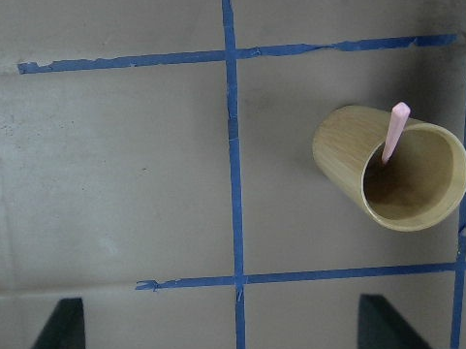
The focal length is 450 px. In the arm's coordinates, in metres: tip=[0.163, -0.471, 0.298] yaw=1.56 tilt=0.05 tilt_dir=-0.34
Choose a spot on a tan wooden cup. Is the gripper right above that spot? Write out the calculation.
Tan wooden cup: pixel (412, 193)
Where the gripper would land: (202, 161)
Offset right in the picture ~ 0.176 m
Offset up in the picture ~ -0.016 m
Picture right, in the arm's axes = (cos(yaw), sin(yaw)) = (cos(1.56), sin(1.56)) = (0.011, 1.000)
Picture up, in the arm's axes = (-sin(yaw), cos(yaw)) = (-1.000, 0.011)
Move = offset right * picture right + offset up * picture up = 0.176 * (0.011, 1.000) + (-0.016) * (-1.000, 0.011) = (0.018, 0.176) m
Target = tip + move = (0.163, -0.471) + (0.018, 0.176) = (0.181, -0.295) m
Distance to move = sqrt(0.018**2 + 0.176**2) = 0.177 m
Lined up (within 0.02 m)? 0.177 >= 0.02, so no
